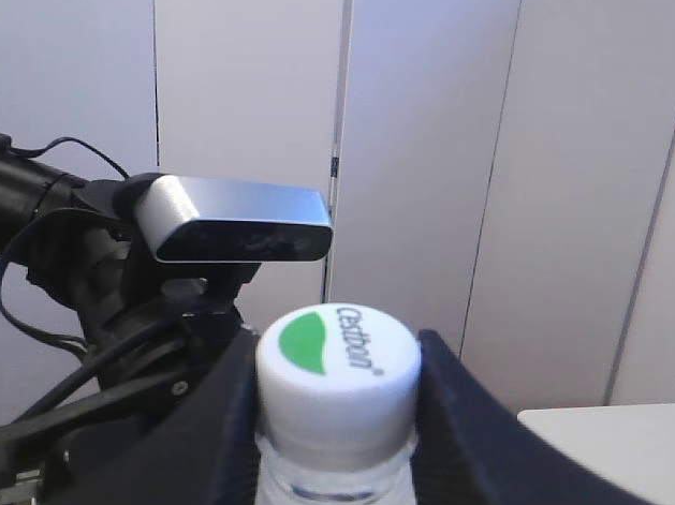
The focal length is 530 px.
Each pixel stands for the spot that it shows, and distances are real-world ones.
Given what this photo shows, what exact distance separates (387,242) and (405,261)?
0.076 meters

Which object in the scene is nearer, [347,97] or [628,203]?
[347,97]

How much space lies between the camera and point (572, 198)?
4.640ft

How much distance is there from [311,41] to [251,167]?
1.055 feet

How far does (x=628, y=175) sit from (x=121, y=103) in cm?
126.3

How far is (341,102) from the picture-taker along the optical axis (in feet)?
4.075

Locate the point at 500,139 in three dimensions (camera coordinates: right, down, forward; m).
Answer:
(0.424, -0.293, 1.362)

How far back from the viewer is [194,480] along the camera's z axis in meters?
0.066

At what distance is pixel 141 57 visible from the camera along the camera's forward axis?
3.663ft

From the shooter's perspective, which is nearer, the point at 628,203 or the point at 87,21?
the point at 87,21

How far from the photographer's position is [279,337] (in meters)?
0.107

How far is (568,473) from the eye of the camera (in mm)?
67

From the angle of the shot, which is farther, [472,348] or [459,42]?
[472,348]

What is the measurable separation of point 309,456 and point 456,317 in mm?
1491

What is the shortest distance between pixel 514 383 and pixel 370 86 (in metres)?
1.001

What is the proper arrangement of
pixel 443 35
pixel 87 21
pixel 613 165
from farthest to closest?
1. pixel 613 165
2. pixel 443 35
3. pixel 87 21

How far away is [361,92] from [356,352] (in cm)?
121.6

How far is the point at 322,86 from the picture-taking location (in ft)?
3.991

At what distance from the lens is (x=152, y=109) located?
1.160 meters

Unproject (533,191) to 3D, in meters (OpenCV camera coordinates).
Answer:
(0.526, -0.164, 1.411)

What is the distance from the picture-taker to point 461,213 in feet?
4.670

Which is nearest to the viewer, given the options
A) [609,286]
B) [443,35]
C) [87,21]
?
[87,21]

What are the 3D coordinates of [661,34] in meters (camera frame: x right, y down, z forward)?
(0.779, -0.524, 1.253)
